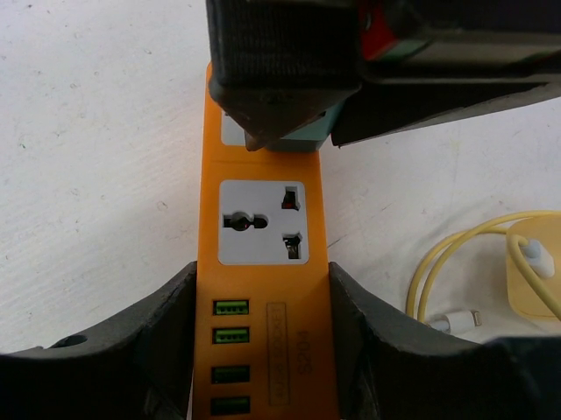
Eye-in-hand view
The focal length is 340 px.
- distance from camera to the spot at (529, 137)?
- 19.7 cm
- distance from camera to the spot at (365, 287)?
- 15.8 cm
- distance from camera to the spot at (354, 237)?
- 16.5 cm
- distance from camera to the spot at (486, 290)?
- 16.3 cm
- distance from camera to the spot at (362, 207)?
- 17.1 cm
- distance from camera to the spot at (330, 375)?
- 11.7 cm
